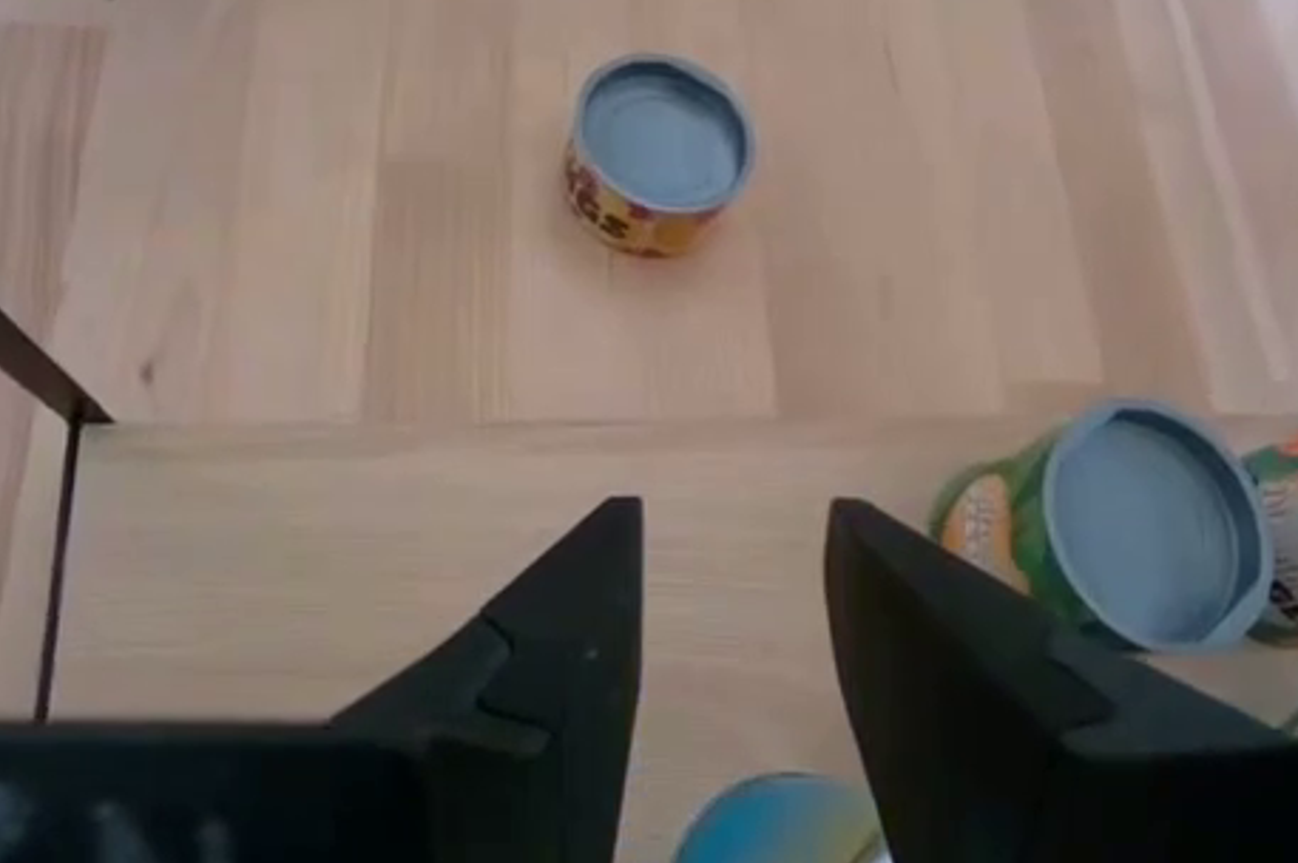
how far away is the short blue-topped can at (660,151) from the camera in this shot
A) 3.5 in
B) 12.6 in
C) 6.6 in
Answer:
B
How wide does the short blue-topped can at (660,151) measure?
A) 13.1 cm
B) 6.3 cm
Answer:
B
